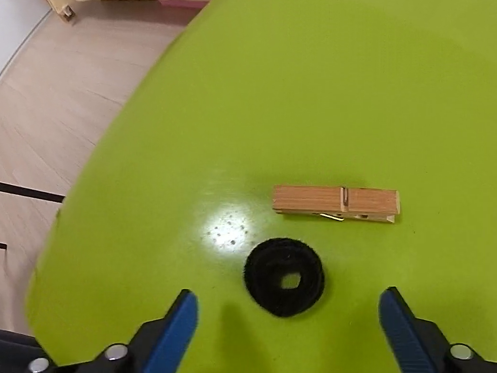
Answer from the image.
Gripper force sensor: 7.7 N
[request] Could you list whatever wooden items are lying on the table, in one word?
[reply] Clothespin
[request] What's the actual width across the wooden clothespin at [336, 204], in mm? Use a full sentence.
[reply] The wooden clothespin at [336, 204] measures 14 mm across.
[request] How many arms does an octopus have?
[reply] An octopus has eight arms.
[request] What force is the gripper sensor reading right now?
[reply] 7.7 N
[request] Length of the wooden clothespin at [336, 204] (longest side), in mm? Use a full sentence.
[reply] The longest visible dimension of the wooden clothespin at [336, 204] is 60 mm.
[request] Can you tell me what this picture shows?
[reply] A wooden clothespin and a fuzzy black ring lie on a shiny green tabletop, with the gripper's fingers at the bottom edge.
[request] Work out how far the wooden clothespin at [336, 204] is from the camera's viewpoint. Measure in mm. Use a full sentence.
[reply] The depth of the wooden clothespin at [336, 204] is 133 mm.
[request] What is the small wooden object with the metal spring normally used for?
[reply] Pinning laundry to a line
[request] Distance of the wooden clothespin at [336, 204] relative to the green tabletop at [381, 77], in mm? Use a full sentence.
[reply] The vector from the green tabletop at [381, 77] to the wooden clothespin at [336, 204] has a length of 94 mm.
